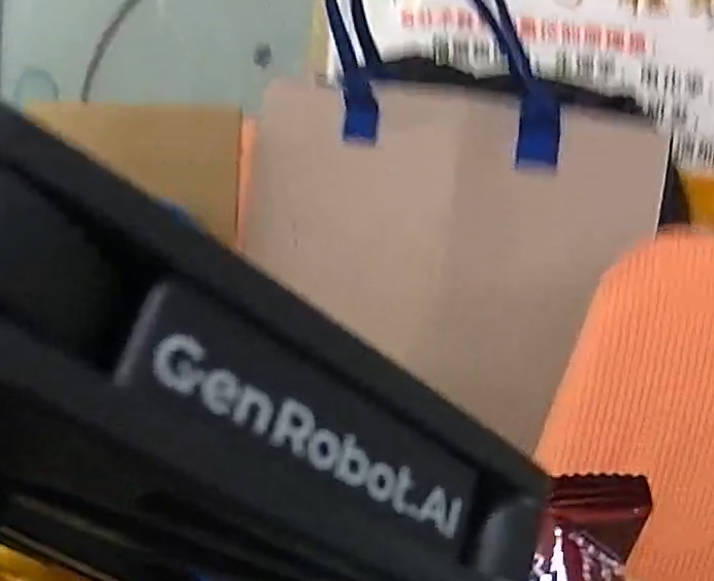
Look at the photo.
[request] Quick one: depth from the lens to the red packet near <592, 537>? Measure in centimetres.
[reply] approximately 14.3 cm
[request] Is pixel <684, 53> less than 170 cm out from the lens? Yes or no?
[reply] yes
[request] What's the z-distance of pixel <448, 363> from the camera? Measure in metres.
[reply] approximately 0.761 m
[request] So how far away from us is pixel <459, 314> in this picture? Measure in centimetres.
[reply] approximately 74.8 cm
